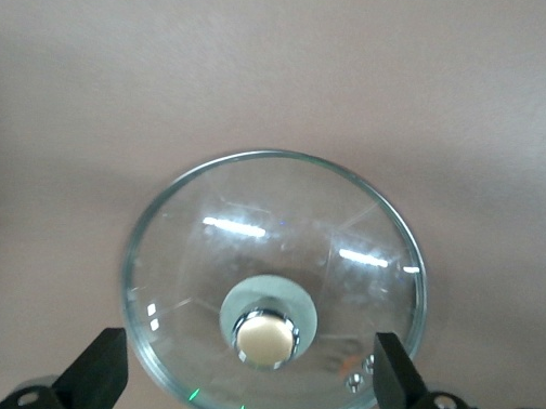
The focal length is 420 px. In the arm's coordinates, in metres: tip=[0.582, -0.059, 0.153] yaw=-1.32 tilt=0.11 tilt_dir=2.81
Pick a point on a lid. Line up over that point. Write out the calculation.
Lid: at (274, 224)
Where the gripper would land: (277, 239)
Offset right in the image ≈ -0.001 m
Offset up in the image ≈ 0.012 m
Image right, in the arm's axes = (cos(yaw), sin(yaw)) = (cos(-1.32), sin(-1.32)) = (0.248, -0.969)
Image up, in the arm's axes = (-sin(yaw), cos(yaw)) = (0.969, 0.248)
Move = offset right × image right + offset up × image up = -0.001 × (0.248, -0.969) + 0.012 × (0.969, 0.248) = (0.011, 0.004) m
Target = tip + move = (0.582, -0.059) + (0.011, 0.004) = (0.593, -0.055) m
Distance to move = √(0.011² + 0.004²) = 0.012 m
Lined up before moving (within 0.02 m)? 0.012 < 0.02, so yes
